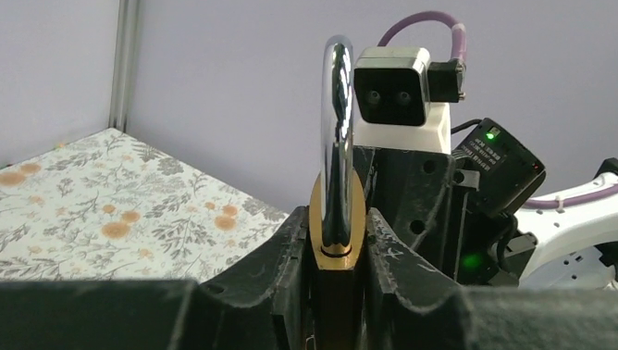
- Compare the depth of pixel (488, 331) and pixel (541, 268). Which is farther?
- Pixel (541, 268)
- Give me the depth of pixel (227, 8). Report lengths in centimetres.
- 75.2 centimetres
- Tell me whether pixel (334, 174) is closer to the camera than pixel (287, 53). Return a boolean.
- True
